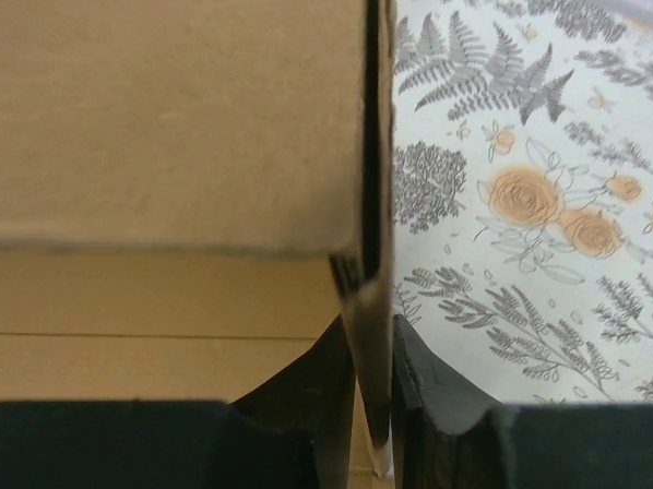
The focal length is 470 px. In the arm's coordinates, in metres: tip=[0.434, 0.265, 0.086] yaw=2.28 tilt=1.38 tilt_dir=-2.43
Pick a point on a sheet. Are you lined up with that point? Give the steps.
Sheet: pixel (615, 160)
Spot straight below the gripper: (377, 388)
Gap right in the picture ≈ 0.141 m
Gap up in the picture ≈ 0.132 m
Picture right, in the arm's axes = (cos(yaw), sin(yaw)) = (cos(2.28), sin(2.28)) = (-0.651, 0.759)
Picture up, in the arm's axes = (-sin(yaw), cos(yaw)) = (-0.759, -0.651)
Move = gap right * picture right + gap up * picture up = 0.141 * (-0.651, 0.759) + 0.132 * (-0.759, -0.651) = (-0.192, 0.021) m
Goal = tip + move = (0.434, 0.265) + (-0.192, 0.021) = (0.242, 0.286) m
Distance to move = sqrt((-0.192)^2 + 0.021^2) = 0.193 m
Lined up (within 0.02 m)? 0.193 >= 0.02, so no
